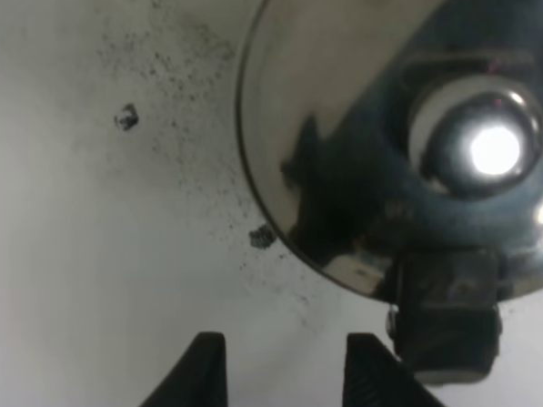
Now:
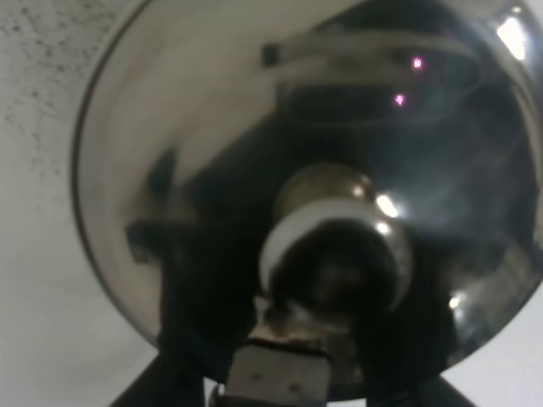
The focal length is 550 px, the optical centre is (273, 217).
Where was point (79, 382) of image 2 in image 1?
[241, 374]
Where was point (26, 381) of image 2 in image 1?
hidden
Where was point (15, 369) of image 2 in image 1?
hidden
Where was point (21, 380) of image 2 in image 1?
hidden
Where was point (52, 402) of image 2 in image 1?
hidden
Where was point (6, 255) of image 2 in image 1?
[166, 267]
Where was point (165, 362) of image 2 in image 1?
on the gripper
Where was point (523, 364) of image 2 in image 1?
out of view
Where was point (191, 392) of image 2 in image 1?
on the gripper
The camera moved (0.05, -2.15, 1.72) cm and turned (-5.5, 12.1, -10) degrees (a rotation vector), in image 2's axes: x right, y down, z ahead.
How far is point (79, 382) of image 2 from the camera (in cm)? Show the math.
In image 1: (241, 374)
Lens distortion: small
With the camera's turn undone = (241, 374) rotated by (5.5, -12.1, 10) degrees = (101, 305)
Disparity in y = 305 - 382 = -77 px
Pixels from centre = 305 - 217 = 88 px
Depth = (focal length · move down - pixels from centre · move ahead) / disparity = (550 · (-2.15) - 88 · 1.72) / (-77) = (-1182.5 - 151.36) / (-77) = -1333.86 / (-77) = 17.3 cm
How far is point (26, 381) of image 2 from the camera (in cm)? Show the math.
In image 1: hidden, so can't triangulate
Depth by eye ≈ 17.4 cm
